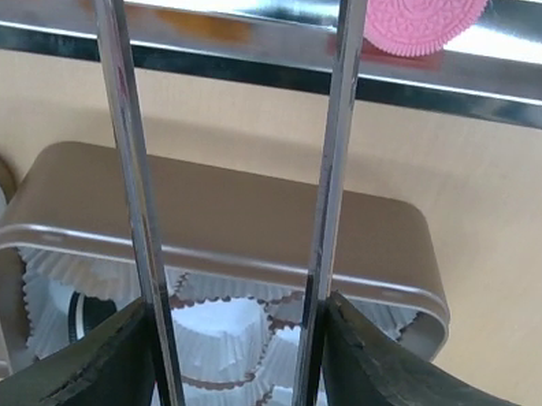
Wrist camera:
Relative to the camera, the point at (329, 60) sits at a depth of 19.6 centimeters.
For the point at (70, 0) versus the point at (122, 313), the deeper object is the point at (70, 0).
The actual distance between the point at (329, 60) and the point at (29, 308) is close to 18.0 centimeters.
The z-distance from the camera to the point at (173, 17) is 19.1 centimeters.
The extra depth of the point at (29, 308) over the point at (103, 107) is 3.5 centimeters.
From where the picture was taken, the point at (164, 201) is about 21.4 centimeters away.
